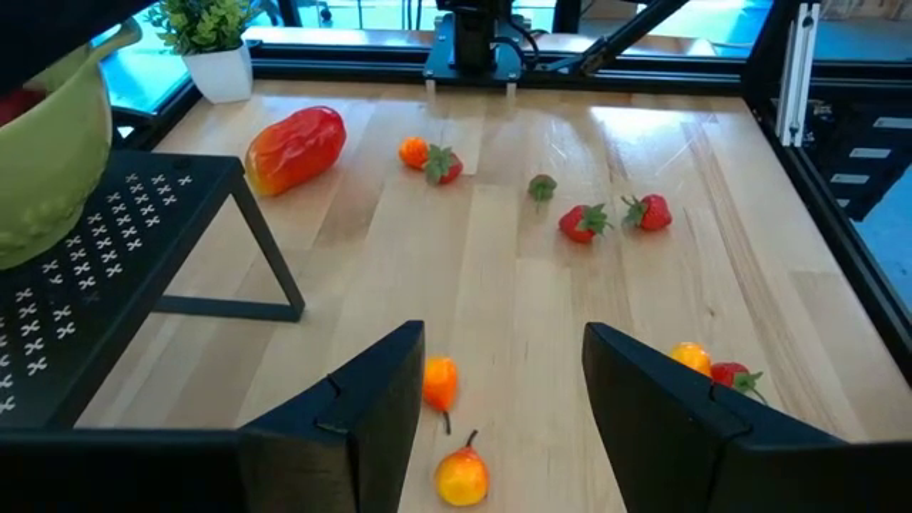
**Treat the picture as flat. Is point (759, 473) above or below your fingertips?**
below

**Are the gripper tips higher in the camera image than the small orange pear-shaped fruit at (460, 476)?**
yes

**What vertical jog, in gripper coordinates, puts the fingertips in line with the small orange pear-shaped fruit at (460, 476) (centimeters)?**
down 15.2 centimeters

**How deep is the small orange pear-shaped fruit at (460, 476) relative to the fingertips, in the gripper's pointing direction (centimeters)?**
about 11.1 centimeters

